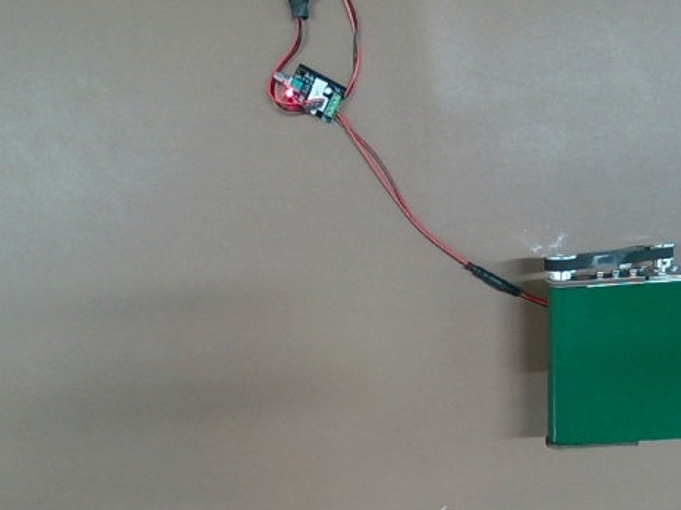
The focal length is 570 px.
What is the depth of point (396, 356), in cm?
58.5
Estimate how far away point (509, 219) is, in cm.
54.9
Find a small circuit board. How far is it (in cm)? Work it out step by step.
Position in the image: (315, 90)
Edges: (287, 79), (338, 106)
Size in pixels = sqrt((338 - 287)**2 + (106 - 79)**2) = 58 px
Physical size ~ 5.2 cm
Distance from the camera = focal length * physical size / size in pixels = 570 * 5.2 / 58 = 51.1 cm
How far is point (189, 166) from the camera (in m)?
0.550
